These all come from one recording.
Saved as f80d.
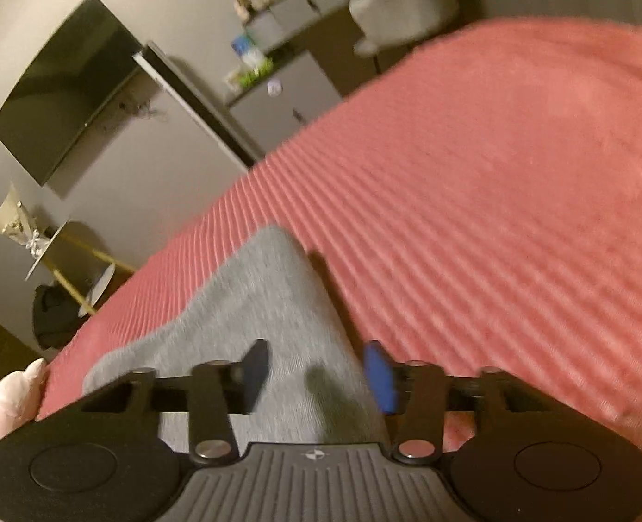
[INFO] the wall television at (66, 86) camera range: 1.36 meters.
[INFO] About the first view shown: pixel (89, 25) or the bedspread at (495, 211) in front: The bedspread at (495, 211).
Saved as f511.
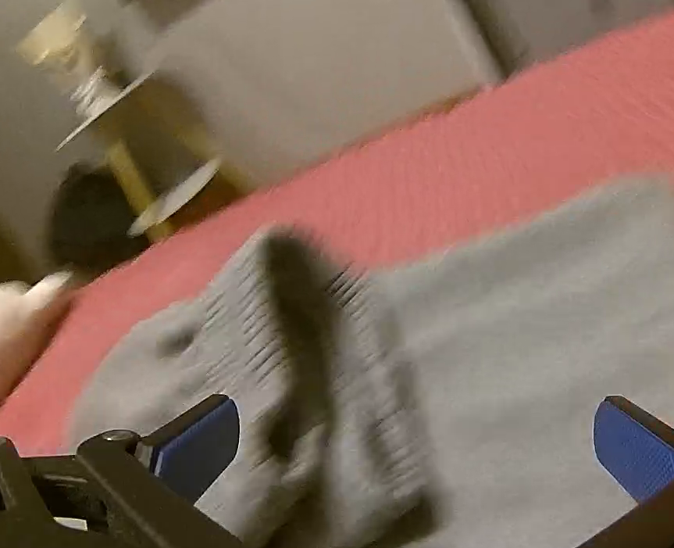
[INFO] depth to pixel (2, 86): 2.38 meters.
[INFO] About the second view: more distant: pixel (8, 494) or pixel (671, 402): Pixel (671, 402).
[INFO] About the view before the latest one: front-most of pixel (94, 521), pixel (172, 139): Pixel (94, 521).
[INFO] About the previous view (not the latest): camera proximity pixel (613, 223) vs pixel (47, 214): Pixel (613, 223).
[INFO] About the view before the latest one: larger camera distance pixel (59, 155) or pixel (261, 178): Pixel (59, 155).
